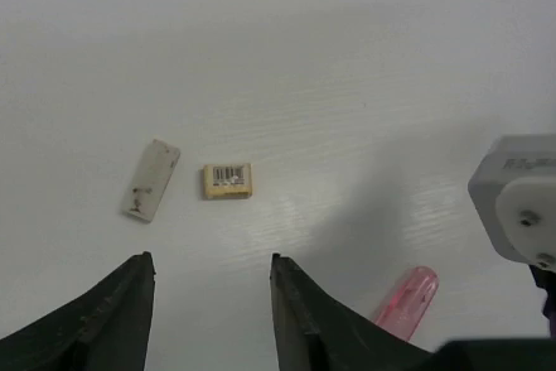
**Question:** Which way does the paler block at pixel (149, 179) travel if it's shoved inward, toward the photo's middle, right or left?
**Answer:** right

**Question:** Should a rope on the paler block at pixel (149, 179) be pulled rightwards to centre it in the frame?
**Answer:** yes

